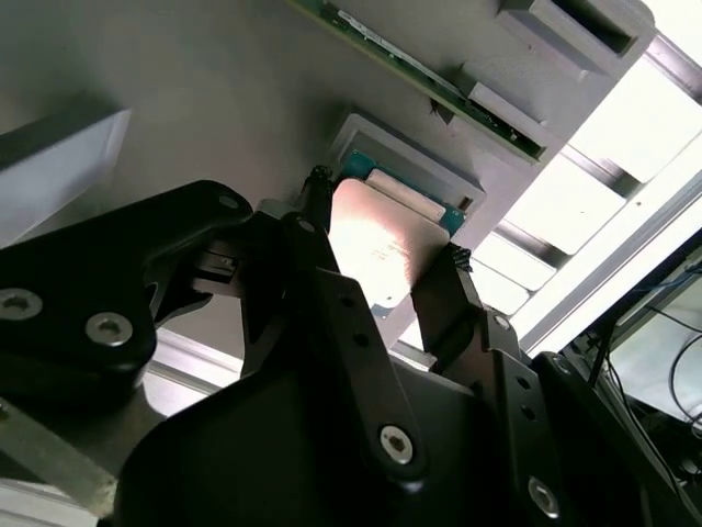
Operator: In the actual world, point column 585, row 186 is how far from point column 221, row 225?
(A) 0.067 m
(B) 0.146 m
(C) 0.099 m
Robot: (B) 0.146 m
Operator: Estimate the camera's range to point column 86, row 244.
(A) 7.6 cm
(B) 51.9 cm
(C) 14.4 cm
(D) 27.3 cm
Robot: (A) 7.6 cm
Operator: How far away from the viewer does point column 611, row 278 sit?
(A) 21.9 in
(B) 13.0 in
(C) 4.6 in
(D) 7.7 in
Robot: (D) 7.7 in
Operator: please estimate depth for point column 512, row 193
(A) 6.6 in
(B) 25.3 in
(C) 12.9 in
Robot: (A) 6.6 in
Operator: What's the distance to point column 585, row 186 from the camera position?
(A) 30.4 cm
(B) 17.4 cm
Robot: (B) 17.4 cm
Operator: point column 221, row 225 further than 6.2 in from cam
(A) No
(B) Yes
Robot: (A) No
